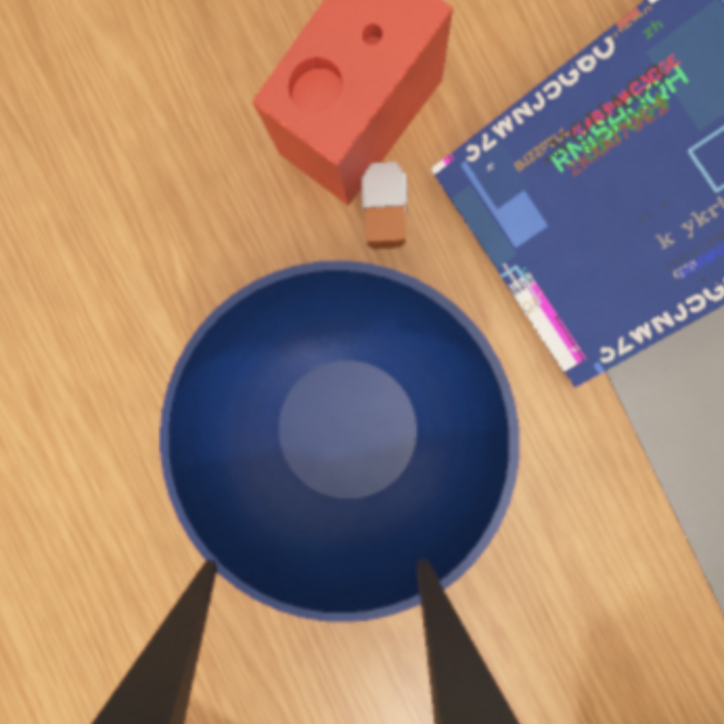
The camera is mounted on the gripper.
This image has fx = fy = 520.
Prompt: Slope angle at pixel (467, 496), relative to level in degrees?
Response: approximately 63 degrees

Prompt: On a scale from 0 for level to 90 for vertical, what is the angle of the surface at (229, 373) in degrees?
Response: approximately 58 degrees

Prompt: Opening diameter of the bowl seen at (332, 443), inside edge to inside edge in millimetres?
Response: approximately 115mm

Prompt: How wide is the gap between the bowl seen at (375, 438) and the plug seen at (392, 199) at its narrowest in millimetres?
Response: approximately 25mm

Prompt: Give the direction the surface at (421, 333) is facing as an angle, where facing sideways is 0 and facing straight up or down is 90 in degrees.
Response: approximately 34 degrees

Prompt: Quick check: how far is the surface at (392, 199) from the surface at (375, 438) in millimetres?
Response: approximately 96mm

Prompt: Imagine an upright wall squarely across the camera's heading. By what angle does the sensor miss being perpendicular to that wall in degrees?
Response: approximately 4 degrees

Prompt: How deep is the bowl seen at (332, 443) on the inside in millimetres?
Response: approximately 47mm

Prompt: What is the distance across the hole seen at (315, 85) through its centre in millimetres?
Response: approximately 19mm

